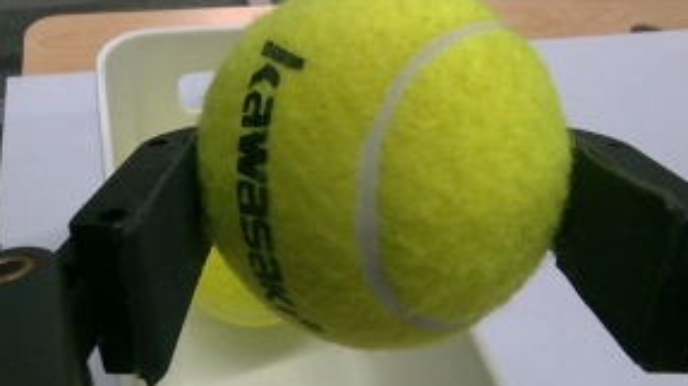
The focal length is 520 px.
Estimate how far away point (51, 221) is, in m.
0.258
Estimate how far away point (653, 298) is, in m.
0.076
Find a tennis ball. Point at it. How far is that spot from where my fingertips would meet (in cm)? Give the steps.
Where the fingertips would meet: at (368, 186), depth ~ 10.8 cm
Tennis ball: at (384, 140), depth ~ 6.4 cm
Forward = object depth - fingertip depth = 6.4 - 10.8 = -4.4 cm
Right of the fingertips ~ 0.0 cm
Down from the fingertips ~ -0.4 cm
Distance = sqrt(forward**2 + right**2 + down**2) = sqrt((-4.4)**2 + 0.0**2 + (-0.4)**2) = 4.4 cm
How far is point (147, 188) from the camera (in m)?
0.078
